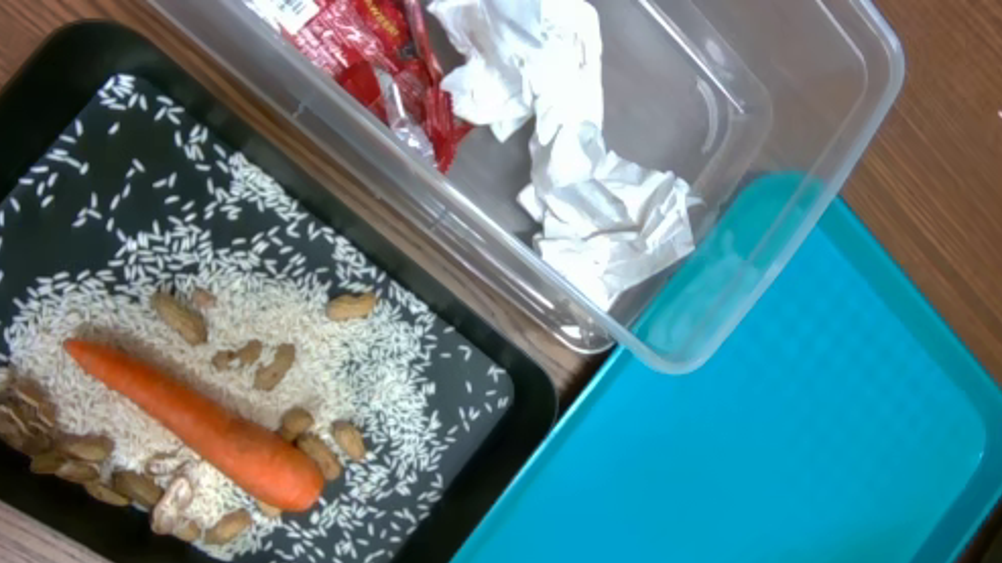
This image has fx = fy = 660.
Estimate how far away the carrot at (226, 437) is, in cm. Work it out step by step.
True size ≈ 12.2 cm
Edges: (95, 343), (314, 500)
Size in pixels = sqrt((314 - 95)^2 + (500 - 343)^2) = 269 px
Distance = focal length * true size / size in pixels = 660 * 12.2 / 269 = 29.9 cm
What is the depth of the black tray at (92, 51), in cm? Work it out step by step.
True size ≈ 19.6 cm
Edges: (57, 529), (326, 192)
Size in pixels = sqrt((326 - 57)^2 + (529 - 192)^2) = 431 px
Distance = focal length * true size / size in pixels = 660 * 19.6 / 431 = 30.0 cm
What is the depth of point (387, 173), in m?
0.325
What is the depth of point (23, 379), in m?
0.295
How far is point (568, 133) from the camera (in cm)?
31.8
